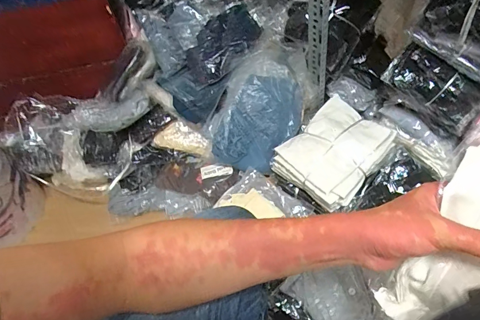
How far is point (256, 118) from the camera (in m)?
0.917
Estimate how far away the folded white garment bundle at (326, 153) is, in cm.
90.2
